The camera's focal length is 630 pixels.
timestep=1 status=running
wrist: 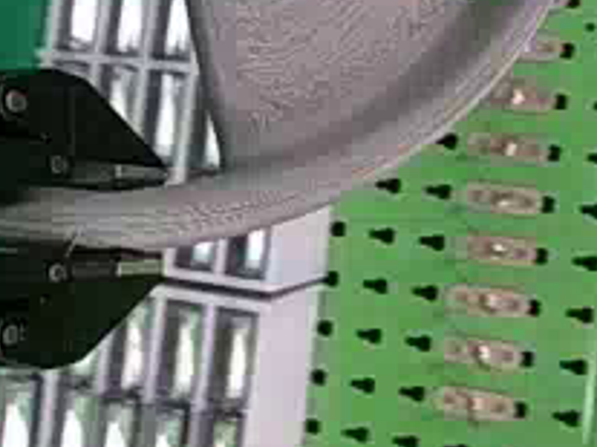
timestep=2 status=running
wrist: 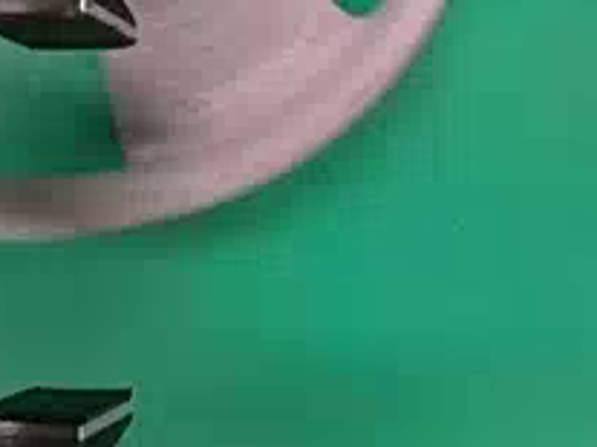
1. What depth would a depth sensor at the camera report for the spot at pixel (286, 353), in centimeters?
32.2 cm
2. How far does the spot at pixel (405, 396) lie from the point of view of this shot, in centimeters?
33.1 cm
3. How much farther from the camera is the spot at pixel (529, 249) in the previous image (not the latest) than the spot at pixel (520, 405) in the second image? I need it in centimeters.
22.5 cm
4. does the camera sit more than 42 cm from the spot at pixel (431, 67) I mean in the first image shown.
no
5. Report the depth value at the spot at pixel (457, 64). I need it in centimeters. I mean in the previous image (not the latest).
16.3 cm
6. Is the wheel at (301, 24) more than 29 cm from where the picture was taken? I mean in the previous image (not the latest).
no
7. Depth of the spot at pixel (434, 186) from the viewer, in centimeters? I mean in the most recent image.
32.8 cm
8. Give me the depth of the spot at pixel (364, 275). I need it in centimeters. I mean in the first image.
61.5 cm
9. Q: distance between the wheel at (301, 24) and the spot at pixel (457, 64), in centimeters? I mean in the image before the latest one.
4.3 cm
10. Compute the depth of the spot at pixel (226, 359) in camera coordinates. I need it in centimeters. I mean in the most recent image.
31.8 cm
